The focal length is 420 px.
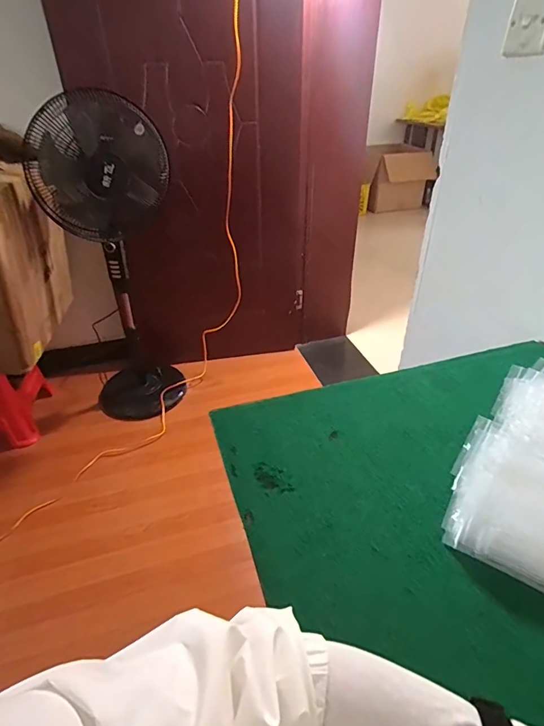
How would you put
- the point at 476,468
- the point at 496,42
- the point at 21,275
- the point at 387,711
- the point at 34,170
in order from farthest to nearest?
the point at 21,275
the point at 34,170
the point at 496,42
the point at 476,468
the point at 387,711

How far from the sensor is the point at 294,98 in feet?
4.706

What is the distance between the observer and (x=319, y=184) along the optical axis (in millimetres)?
1650

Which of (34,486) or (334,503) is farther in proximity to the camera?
(34,486)

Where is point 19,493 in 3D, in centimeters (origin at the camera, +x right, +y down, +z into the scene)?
(-82.8, 42.8, 136.7)

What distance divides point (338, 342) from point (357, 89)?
1046 mm

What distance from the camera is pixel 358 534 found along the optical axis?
1.488 ft

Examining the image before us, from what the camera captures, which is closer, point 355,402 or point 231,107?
point 355,402

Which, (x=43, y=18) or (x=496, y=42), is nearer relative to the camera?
(x=496, y=42)

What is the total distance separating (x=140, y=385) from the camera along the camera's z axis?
5.617 feet

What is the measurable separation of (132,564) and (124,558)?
0.095ft

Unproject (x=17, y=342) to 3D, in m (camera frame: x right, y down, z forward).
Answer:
(-0.783, -0.063, 1.283)

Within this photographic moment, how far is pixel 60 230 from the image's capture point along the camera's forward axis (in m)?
1.330

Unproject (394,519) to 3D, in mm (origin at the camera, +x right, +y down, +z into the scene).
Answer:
(137, 175, 467)

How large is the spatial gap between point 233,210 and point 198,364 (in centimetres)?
68.2

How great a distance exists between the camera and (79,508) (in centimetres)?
133.5

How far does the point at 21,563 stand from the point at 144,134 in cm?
126.5

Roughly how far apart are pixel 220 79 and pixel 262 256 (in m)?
0.633

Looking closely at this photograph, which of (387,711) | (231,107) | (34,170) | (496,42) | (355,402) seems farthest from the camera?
(231,107)

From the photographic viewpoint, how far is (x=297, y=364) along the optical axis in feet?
6.620

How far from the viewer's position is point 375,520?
18.36 inches

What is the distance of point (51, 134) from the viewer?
1.073m

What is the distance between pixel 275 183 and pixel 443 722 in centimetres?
161.5
